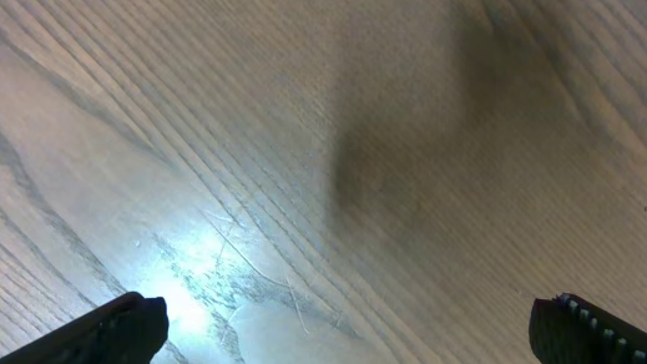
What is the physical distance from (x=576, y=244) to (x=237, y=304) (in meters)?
0.201

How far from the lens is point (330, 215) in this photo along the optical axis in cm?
23.2

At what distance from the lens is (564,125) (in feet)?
0.753

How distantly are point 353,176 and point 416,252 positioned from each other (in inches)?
2.25

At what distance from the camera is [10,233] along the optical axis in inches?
9.21

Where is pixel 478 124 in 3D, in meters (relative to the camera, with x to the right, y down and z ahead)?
(0.090, -0.034, 0.230)

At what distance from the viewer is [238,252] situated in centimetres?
23.2

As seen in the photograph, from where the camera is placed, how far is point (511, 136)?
230mm

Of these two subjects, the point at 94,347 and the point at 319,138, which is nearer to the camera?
the point at 94,347

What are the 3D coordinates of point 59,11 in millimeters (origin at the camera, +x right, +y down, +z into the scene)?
(-147, -95, 232)

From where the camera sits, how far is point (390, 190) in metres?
0.231

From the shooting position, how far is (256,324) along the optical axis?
0.763 ft

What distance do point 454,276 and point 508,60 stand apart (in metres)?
0.131

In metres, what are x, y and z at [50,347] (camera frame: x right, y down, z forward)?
(-0.045, 0.027, 0.070)

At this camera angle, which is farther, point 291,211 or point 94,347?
point 291,211

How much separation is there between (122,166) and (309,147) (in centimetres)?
10.4

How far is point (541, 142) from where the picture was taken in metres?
0.230

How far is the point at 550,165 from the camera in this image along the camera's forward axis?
0.754 feet

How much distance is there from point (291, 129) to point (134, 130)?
0.286 ft
